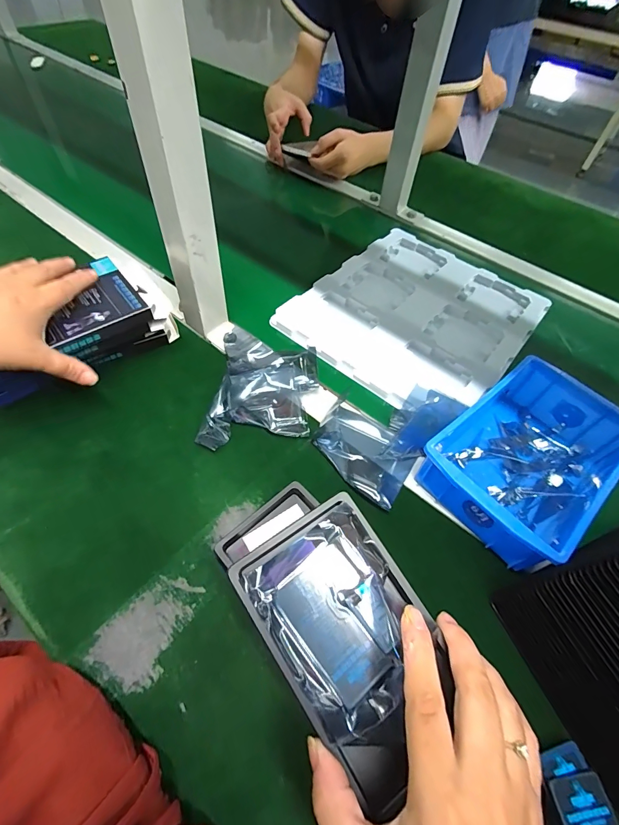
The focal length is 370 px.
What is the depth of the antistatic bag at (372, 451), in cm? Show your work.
Opposite edges: (320, 425), (404, 482)
True size: about 10.7 cm
Apparent size = sqrt((404 - 320)^2 + (482 - 425)^2) = 102 px
Distance from the camera = focal length * true size / apparent size = 370 * 10.7 / 102 = 38.8 cm
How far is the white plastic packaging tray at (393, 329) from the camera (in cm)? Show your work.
Opposite edges: (324, 276), (493, 386)
True size: about 28.0 cm
Apparent size = sqrt((493 - 324)^2 + (386 - 276)^2) = 202 px
Distance from the camera = focal length * true size / apparent size = 370 * 28.0 / 202 = 51.3 cm
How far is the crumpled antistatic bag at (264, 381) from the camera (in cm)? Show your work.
Opposite edges: (247, 332), (213, 451)
True size: about 13.7 cm
Apparent size = sqrt((247 - 213)^2 + (451 - 332)^2) = 124 px
Distance from the camera = focal length * true size / apparent size = 370 * 13.7 / 124 = 40.9 cm
